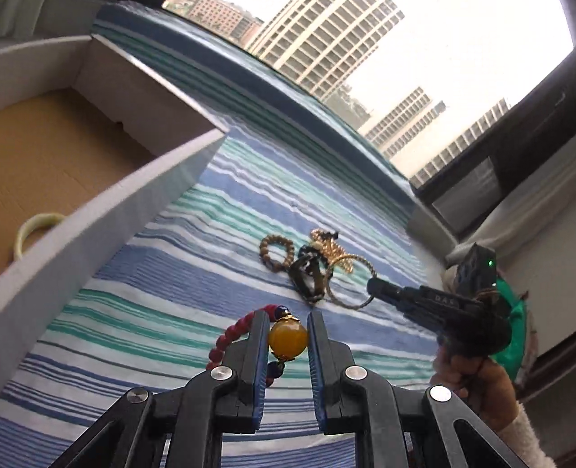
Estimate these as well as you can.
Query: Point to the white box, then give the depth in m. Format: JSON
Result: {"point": [63, 266], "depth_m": 0.137}
